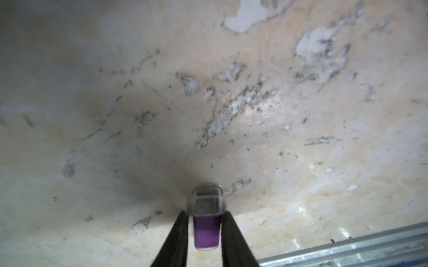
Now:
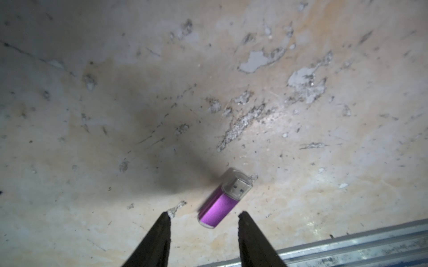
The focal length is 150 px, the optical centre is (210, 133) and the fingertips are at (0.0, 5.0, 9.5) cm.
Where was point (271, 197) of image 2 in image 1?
[267, 203]
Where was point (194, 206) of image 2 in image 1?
[171, 215]
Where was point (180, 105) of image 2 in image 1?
[137, 83]
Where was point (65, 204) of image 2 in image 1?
out of view
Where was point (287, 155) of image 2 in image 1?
[288, 153]
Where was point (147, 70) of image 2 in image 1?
[77, 24]
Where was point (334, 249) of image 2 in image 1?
[333, 254]
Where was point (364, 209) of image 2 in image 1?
[372, 212]
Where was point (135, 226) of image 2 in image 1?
[99, 240]
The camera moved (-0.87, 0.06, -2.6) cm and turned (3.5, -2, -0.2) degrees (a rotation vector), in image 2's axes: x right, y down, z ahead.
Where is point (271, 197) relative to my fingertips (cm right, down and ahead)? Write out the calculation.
Match in image 1: (267, 203)
Lens distortion: small
Corrected for the turn = (267, 203) rotated by (-3.5, 2, 0.2) degrees = (275, 216)
Parallax in y = 216 - 197 = 19 px
Pixels from centre = 216 - 133 = 83 px
Depth = (focal length × move down - pixels from centre × move ahead) / parallax = (150 × 0.06 - 83 × (-2.6)) / 19 = (9 - (-215.8)) / 19 = 224.8 / 19 = 11.8 cm
Right of the camera ≈ 4.8 cm
Down from the camera ≈ 4.7 cm
Offset = (right, down, depth) - fingertips = (4.8, 4.7, 11.8) - (0.0, 5.0, 9.5) = (4.8, -0.3, 2.3) cm
Would the fingertips close on that exact spot? no
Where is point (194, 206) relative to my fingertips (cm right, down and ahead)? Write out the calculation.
Match in image 1: (171, 215)
Lens distortion: small
Corrected for the turn = (171, 215) rotated by (-3.5, 2, 0.2) degrees = (175, 226)
Parallax in y = 226 - 206 = 20 px
Pixels from centre = 226 - 133 = 93 px
Depth = (focal length × move down - pixels from centre × move ahead) / parallax = (150 × 0.06 - 93 × (-2.6)) / 20 = (9 - (-241.8)) / 20 = 250.8 / 20 = 12.5 cm
Right of the camera ≈ -1.3 cm
Down from the camera ≈ 5.7 cm
Offset = (right, down, depth) - fingertips = (-1.3, 5.7, 12.5) - (0.0, 5.0, 9.5) = (-1.3, 0.7, 3.0) cm
Would the fingertips close on that exact spot? no
